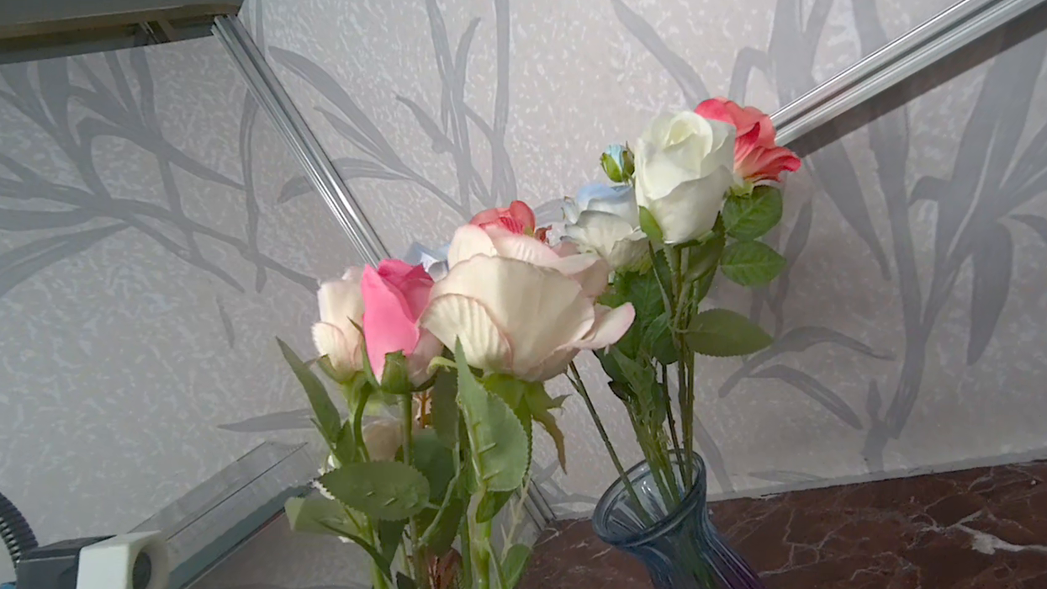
- Trimming one side off the image so that the white rose @ (684,145) is cut out, which side goes, the right or left?
A) right B) left
- A)
- If a torch held at the camera lights two identical objects, which ends up lit more weakly, the white rose @ (684,145) or the pink rose @ (763,160)?
A) the pink rose B) the white rose
- A)
- To move the pink rose @ (763,160) farther from the frame's centre, would a left or right pan of the camera help?
A) right B) left
- B)
- With a depth crop keeping only points closer than some threshold, which of the white rose @ (684,145) or the pink rose @ (763,160) could be kept while the other is removed?
A) the pink rose B) the white rose
- B)
